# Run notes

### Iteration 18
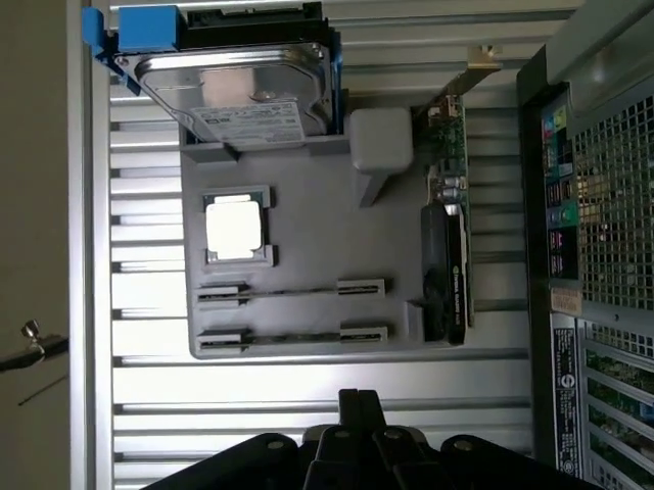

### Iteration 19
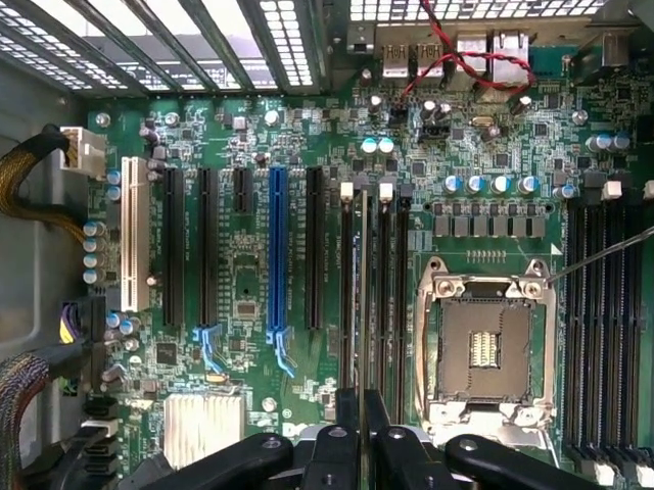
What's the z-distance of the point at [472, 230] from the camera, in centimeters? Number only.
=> 22.1
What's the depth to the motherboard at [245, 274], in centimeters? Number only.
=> 23.4
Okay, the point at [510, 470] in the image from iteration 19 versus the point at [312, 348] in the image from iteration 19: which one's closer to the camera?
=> point at [510, 470] in the image from iteration 19
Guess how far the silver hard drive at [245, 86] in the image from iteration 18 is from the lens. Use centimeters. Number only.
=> 20.7
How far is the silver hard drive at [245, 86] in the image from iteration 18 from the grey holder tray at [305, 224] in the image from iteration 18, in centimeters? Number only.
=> 13.6
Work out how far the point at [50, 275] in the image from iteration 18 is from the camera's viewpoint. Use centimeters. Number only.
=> 126.2
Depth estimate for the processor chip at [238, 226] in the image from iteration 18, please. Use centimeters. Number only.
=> 31.3
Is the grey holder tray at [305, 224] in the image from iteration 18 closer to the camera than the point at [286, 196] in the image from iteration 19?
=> No
